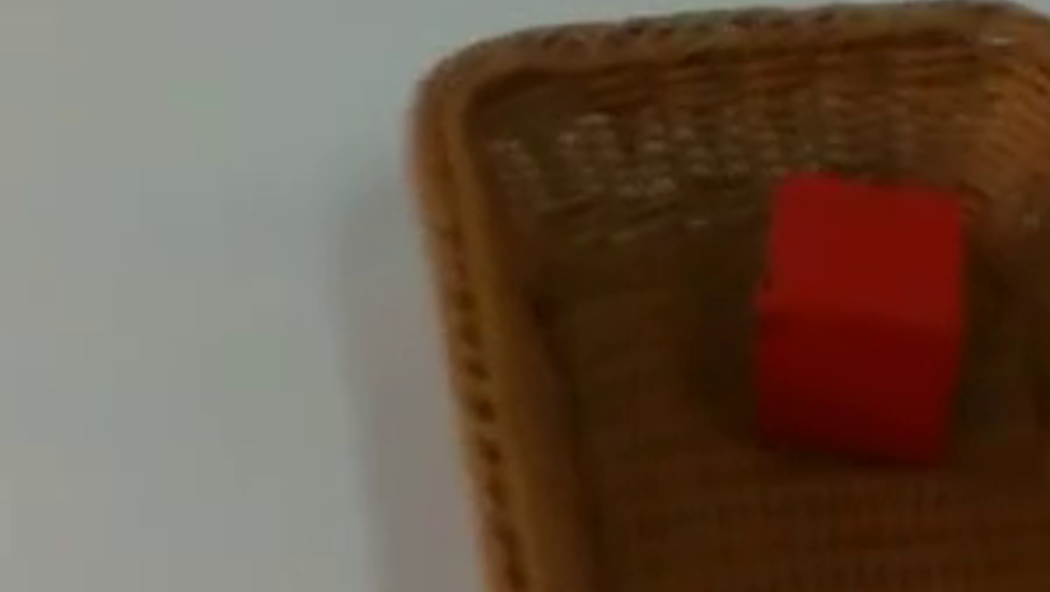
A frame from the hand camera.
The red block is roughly 1.9 inches across.
